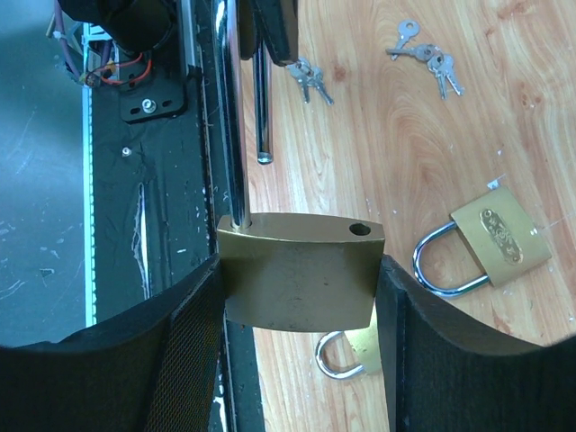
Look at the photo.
[request] how much further is the spot at column 310, row 127 than the spot at column 450, row 281 from the cam
[A] 2.2 inches
[B] 4.7 inches
[reply] A
[request] how much further is the spot at column 119, row 111 than the spot at column 572, row 285 from the cam
[A] 5.1 inches
[B] 7.5 inches
[reply] A
[request] how much further is the spot at column 474, row 22 than the spot at column 380, row 268 from the cam
[A] 4.0 inches
[B] 8.4 inches
[reply] B
[request] Camera-to-spot at column 473, row 154 range?
[A] 12.6 inches
[B] 6.4 inches
[reply] A
[request] Find the real distance, not the image one, between the spot at column 119, row 111 and the spot at column 310, row 127.
[A] 5.4 inches
[B] 8.0 inches
[C] 17.1 inches
[D] 11.7 inches
[reply] B
[request] how far is the spot at column 380, row 268 from the spot at column 474, row 22 in real life
[A] 12.7 inches
[B] 6.9 inches
[reply] A
